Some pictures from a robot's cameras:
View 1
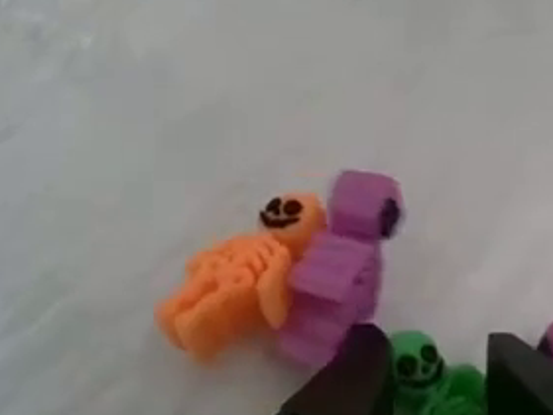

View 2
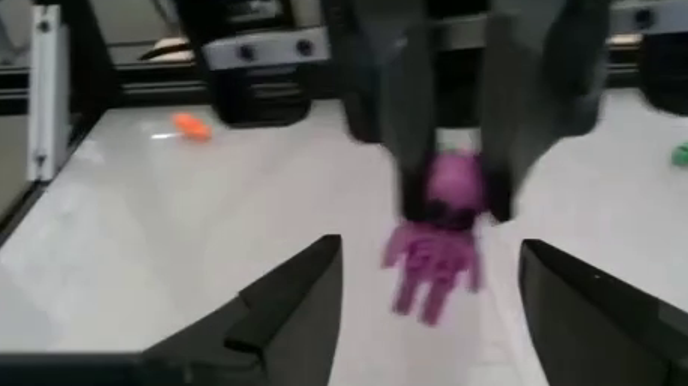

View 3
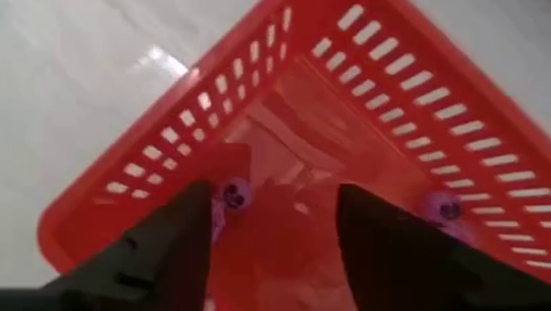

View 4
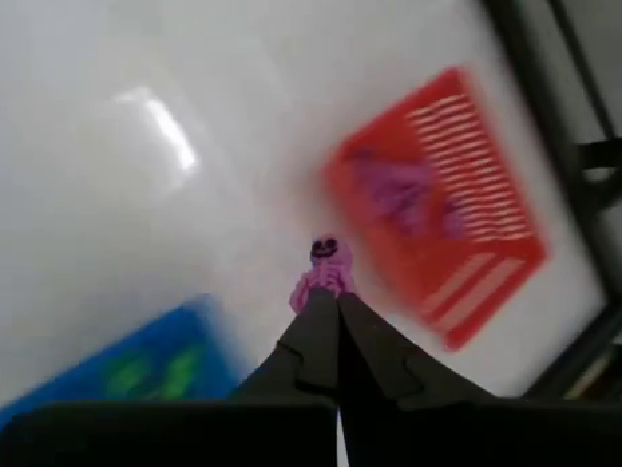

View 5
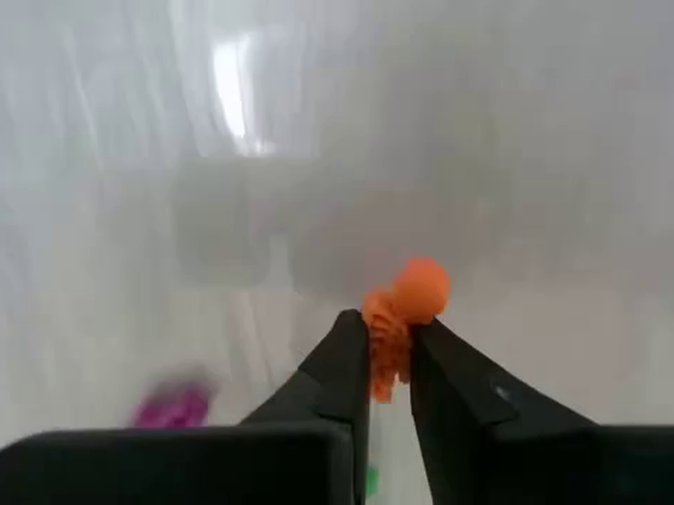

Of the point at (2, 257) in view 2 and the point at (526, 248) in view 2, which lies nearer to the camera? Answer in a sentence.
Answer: It looks like the point at (526, 248) in view 2 is nearer.
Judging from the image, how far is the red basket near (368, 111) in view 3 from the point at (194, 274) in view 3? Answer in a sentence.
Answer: My estimate is 10.5 centimeters.
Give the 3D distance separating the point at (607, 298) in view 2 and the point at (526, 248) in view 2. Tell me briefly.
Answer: Roughly 2.7 centimeters in a straight line.
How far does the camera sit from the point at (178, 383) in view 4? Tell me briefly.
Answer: 22.4 centimeters or so.
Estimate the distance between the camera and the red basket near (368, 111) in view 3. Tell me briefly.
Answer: 16.8 centimeters, roughly.
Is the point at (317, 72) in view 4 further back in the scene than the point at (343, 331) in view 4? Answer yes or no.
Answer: yes
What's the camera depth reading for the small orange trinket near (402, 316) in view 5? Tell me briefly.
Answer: 9.3 centimeters.
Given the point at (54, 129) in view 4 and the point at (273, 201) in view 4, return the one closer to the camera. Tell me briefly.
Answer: the point at (54, 129) in view 4
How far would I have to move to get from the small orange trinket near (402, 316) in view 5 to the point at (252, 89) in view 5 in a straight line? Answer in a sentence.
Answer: That's roughly 5.6 centimeters.
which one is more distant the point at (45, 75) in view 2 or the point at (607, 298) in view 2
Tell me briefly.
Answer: Looks like the point at (45, 75) in view 2.
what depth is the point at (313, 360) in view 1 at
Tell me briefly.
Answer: Approximately 9.6 centimeters.
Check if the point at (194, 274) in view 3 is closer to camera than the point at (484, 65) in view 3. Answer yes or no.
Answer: yes
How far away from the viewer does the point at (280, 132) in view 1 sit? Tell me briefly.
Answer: 11.8 centimeters or so.
